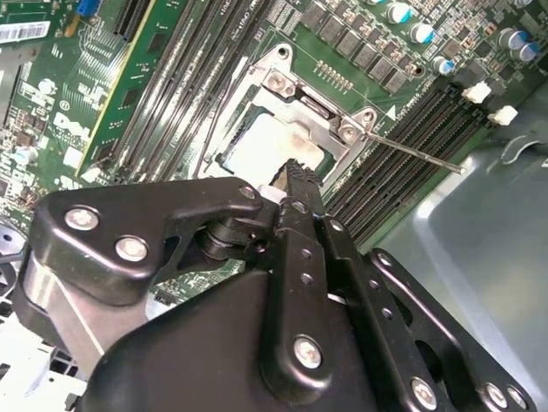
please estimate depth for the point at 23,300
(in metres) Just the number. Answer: 0.074
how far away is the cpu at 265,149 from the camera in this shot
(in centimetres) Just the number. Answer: 18.8
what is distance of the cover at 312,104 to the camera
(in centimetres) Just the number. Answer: 17.8
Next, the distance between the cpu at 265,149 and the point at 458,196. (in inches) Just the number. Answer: 4.5
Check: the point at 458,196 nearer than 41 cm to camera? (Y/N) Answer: Y
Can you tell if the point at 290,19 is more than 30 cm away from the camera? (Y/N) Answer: N
